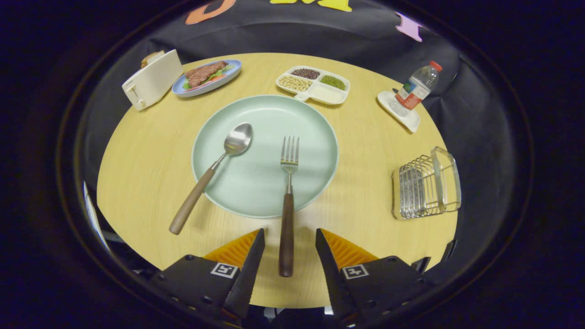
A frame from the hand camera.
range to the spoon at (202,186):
14.0 cm
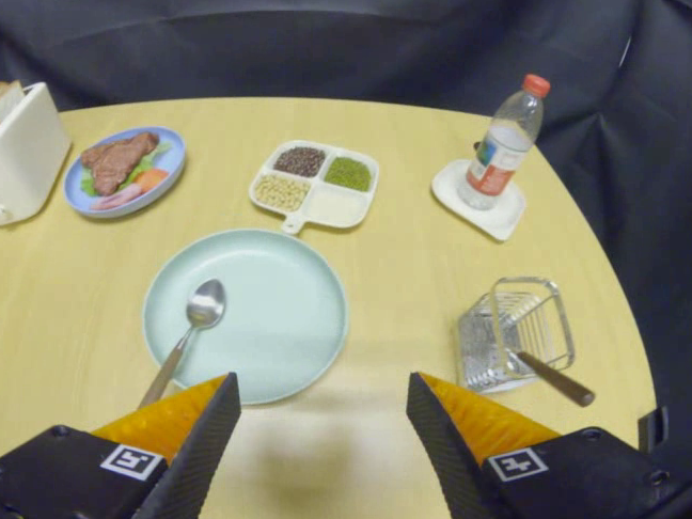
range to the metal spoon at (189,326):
32.2 cm
